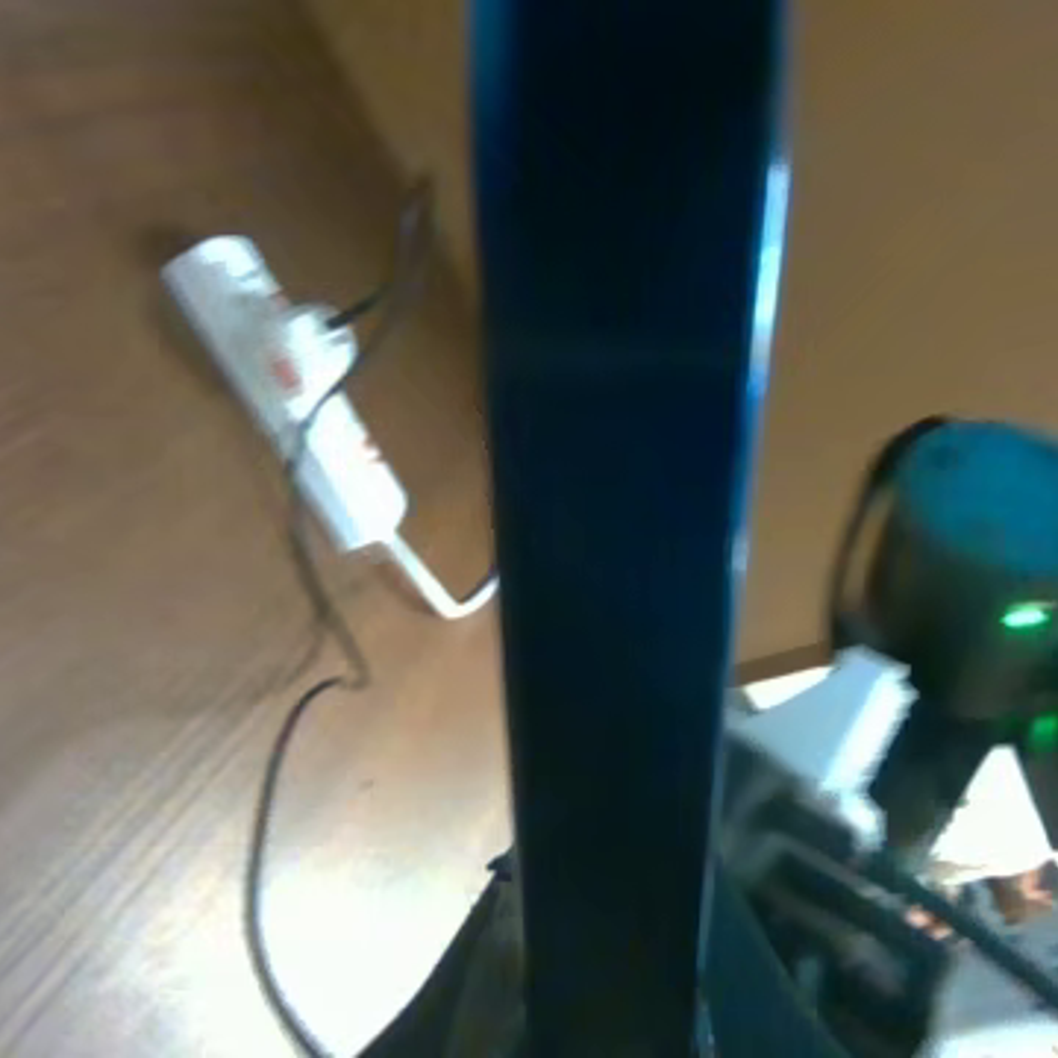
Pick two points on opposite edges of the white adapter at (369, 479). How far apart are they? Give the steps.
Actual size: about 30.3 cm
Endpoints: (213, 238), (458, 615)
Apparent size = sqrt((458 - 213)^2 + (615 - 238)^2) = 450 px
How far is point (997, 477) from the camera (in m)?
0.236
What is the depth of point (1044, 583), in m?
0.217
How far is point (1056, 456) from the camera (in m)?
0.243
